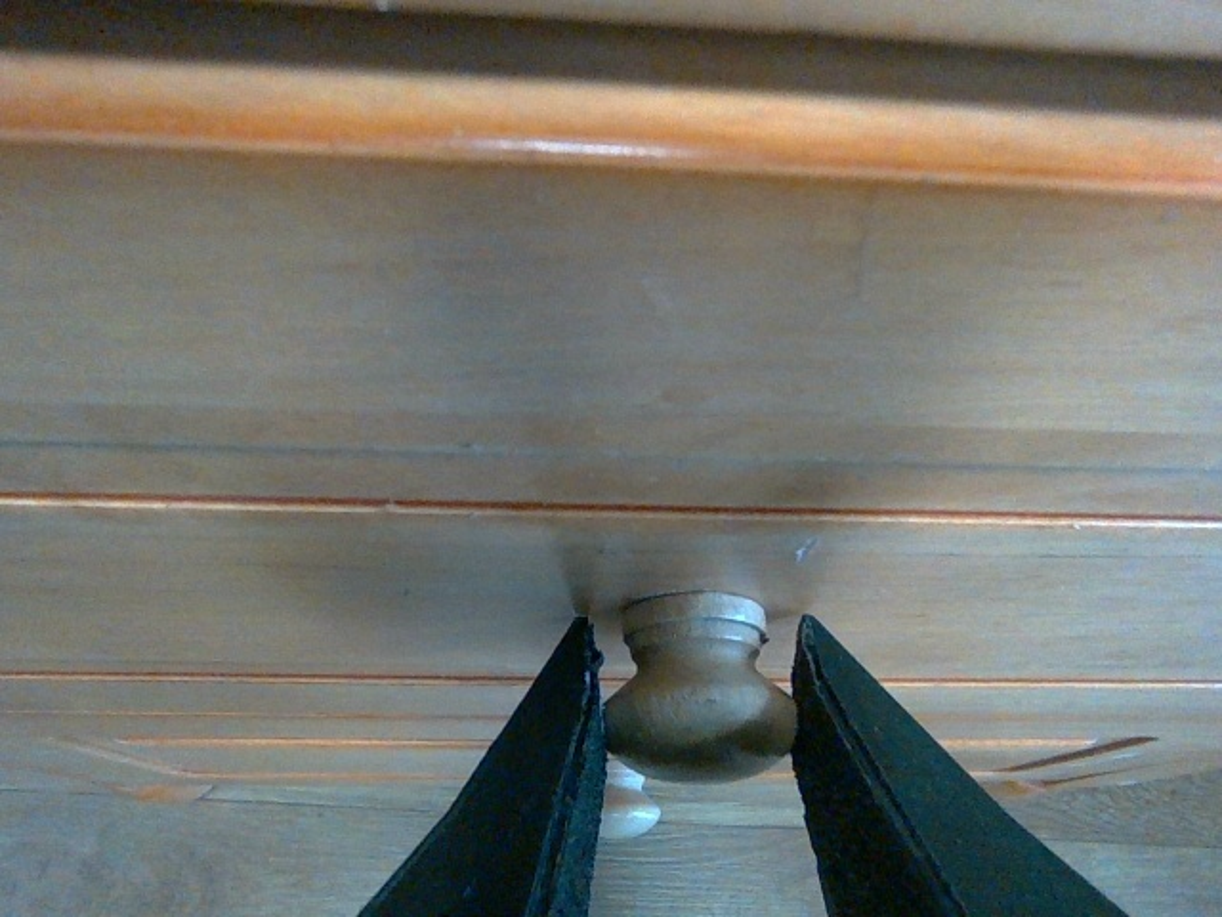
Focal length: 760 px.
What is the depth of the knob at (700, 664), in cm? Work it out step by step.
True size ~ 2.2 cm
Endpoints: (700, 593), (700, 780)
Size in pixels = 780 - 593 = 187 px
Distance = focal length * true size / size in pixels = 760 * 2.2 / 187 = 8.9 cm
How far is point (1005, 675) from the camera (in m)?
0.12
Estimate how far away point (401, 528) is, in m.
0.07
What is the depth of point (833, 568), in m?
0.08
